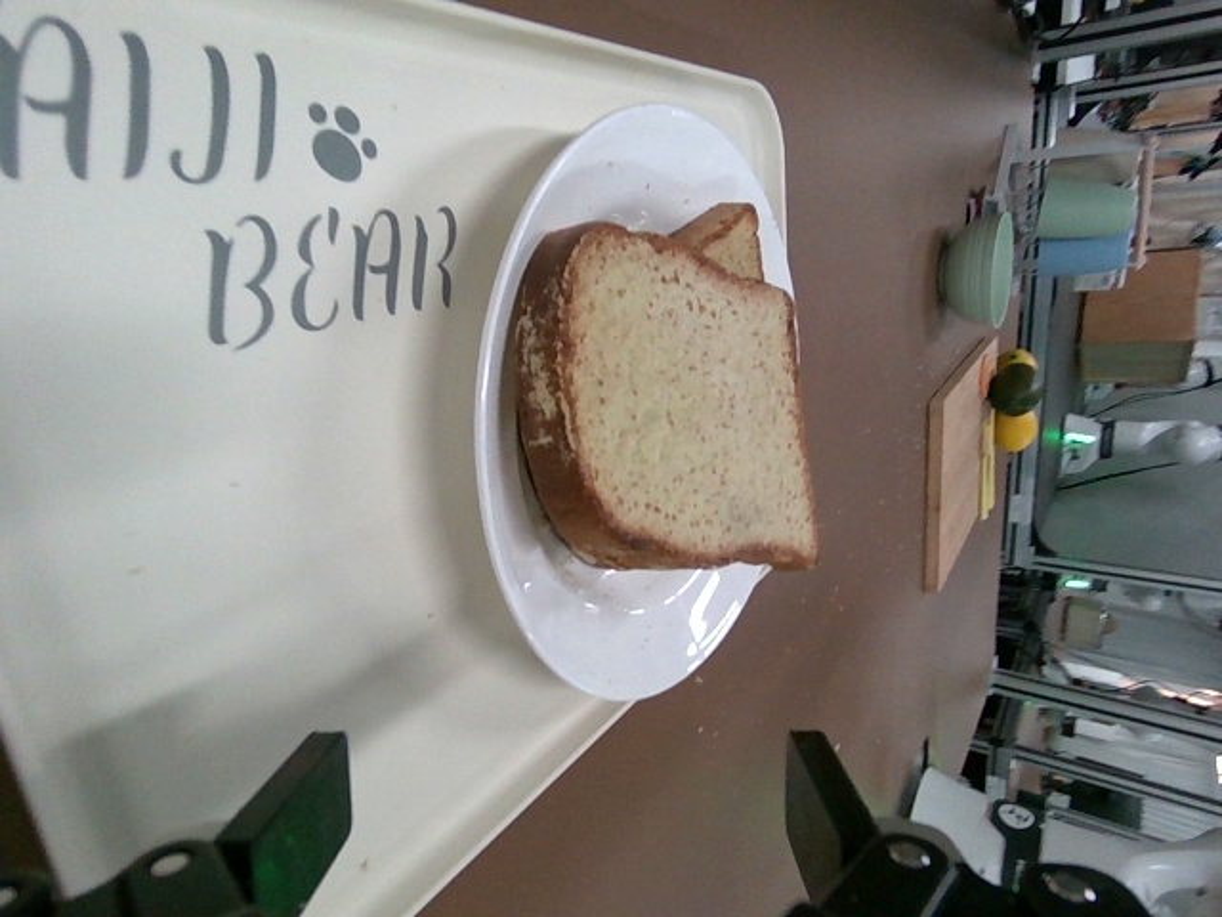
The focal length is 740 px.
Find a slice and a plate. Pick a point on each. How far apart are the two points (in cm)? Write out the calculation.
Slice: pixel (659, 409), depth ≈ 23.0 cm
Plate: pixel (621, 635), depth ≈ 29.4 cm
Difference in the image plane ≈ 8.5 cm
Depth difference = 29.4 - 23.0 = 6.4 cm
Total distance = √(difference in the image plane² + depth difference²) = √(8.5² + 6.4²) = 10.6 cm
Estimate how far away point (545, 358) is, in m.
0.201
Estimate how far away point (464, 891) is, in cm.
26.7
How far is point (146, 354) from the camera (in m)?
0.163
